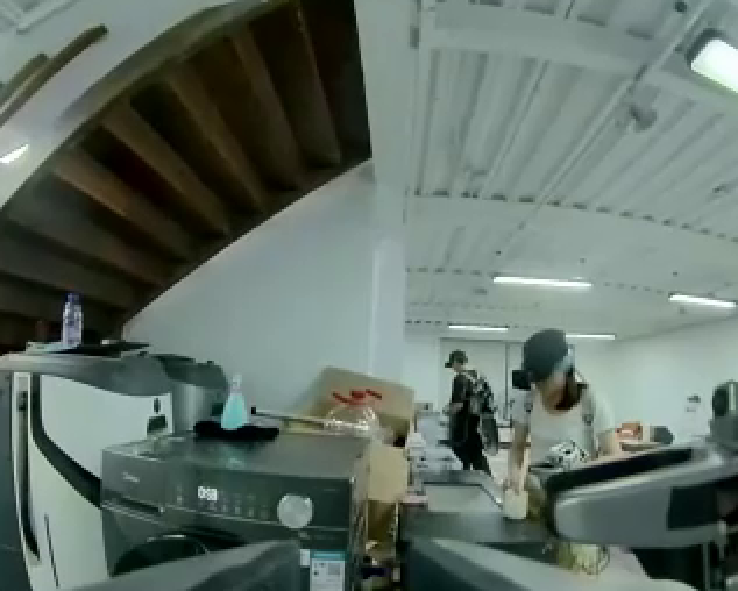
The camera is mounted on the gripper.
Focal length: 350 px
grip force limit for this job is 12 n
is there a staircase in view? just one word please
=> yes
Give an estimate of the distance between the spot at x=436, y=378 and the machine at x=222, y=503. Round it.
=> 5.0 m
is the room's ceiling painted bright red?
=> no, the ceiling is white.
Which is nearer in depth, the spot at x=387, y=266 or the spot at x=394, y=410?
=> the spot at x=394, y=410
how far away is the spot at x=334, y=110 from the camera in this shot
Round it.
=> 2.0 m
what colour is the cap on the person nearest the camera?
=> the cap is black.
How far does the camera sit from the machine at x=222, y=503? Round it.
=> 0.6 m
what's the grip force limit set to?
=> 12 n
